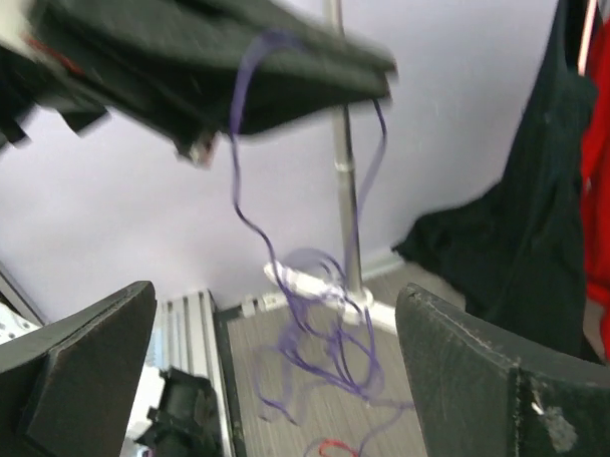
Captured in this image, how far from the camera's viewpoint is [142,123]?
192mm

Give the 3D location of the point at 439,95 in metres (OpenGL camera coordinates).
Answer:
(0.207, 0.205, -0.684)

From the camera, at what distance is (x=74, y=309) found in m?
0.742

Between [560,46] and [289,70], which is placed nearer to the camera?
[289,70]

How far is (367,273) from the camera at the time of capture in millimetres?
758

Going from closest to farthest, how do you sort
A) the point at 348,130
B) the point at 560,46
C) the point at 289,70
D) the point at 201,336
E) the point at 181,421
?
the point at 289,70 < the point at 560,46 < the point at 181,421 < the point at 348,130 < the point at 201,336

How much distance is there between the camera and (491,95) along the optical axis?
709mm

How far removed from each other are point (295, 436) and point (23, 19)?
53.6 centimetres

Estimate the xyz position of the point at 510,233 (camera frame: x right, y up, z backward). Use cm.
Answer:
(26.1, -0.6, -56.6)

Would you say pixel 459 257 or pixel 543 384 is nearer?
pixel 543 384

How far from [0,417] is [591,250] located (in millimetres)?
678

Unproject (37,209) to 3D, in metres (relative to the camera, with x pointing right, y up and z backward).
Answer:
(-0.396, 0.028, -0.618)

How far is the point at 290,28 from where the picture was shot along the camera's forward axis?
6.40 inches

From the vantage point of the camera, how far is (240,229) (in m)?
0.734

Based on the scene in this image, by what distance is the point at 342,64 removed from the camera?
167 millimetres

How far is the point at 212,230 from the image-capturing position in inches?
28.27

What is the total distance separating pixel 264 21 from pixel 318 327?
57.3cm

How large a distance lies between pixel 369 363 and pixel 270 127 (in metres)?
0.486

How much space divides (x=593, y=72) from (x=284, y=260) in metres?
0.521

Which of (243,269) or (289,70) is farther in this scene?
(243,269)

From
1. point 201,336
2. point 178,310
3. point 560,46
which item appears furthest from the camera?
point 178,310

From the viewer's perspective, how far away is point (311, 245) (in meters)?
0.793

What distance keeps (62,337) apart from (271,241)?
26.64 inches
